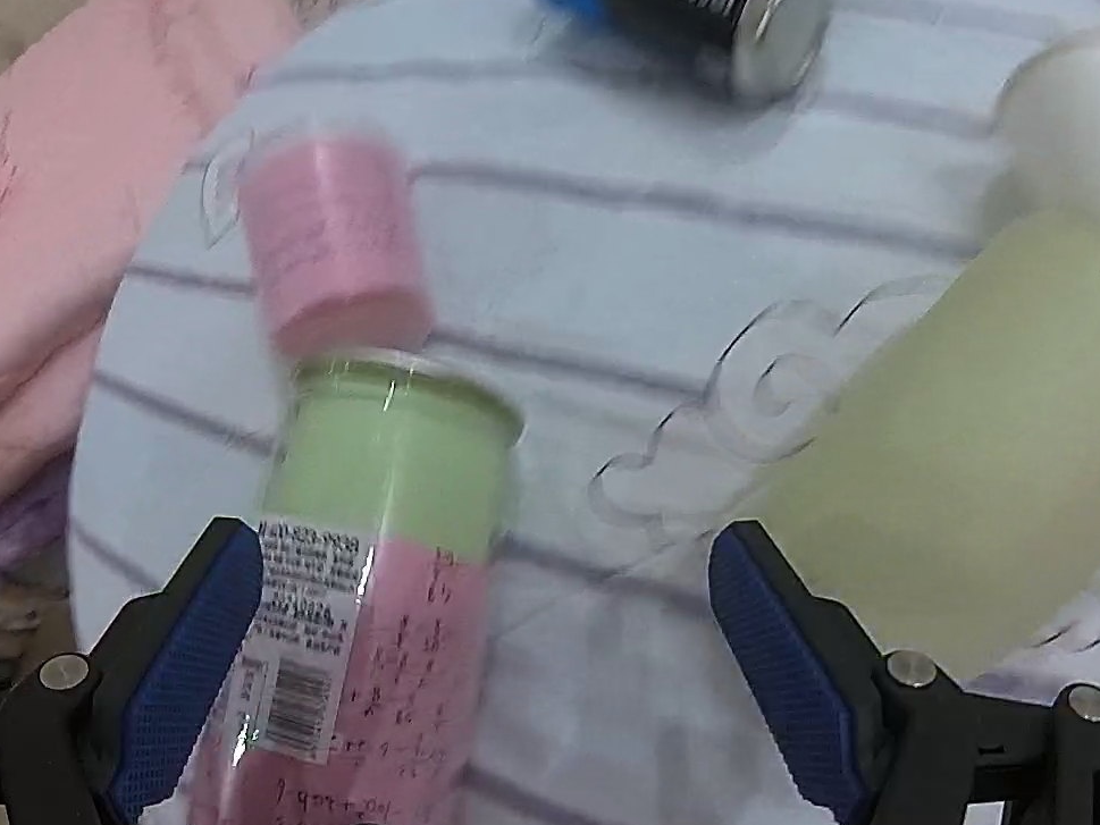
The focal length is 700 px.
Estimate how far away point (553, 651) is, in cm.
17.8
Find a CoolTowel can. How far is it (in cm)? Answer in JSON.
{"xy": [731, 3], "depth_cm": 19.8}
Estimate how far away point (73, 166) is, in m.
0.780
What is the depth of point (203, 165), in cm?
34.4
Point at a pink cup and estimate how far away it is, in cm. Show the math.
Position in the image: (327, 208)
Endpoints: (251, 261), (415, 230)
Apparent size = √((415 - 251)² + (261 - 230)²) = 167 px
Actual size ≈ 5.5 cm
Distance = focal length × actual size / apparent size = 700 × 5.5 / 167 = 23.1 cm
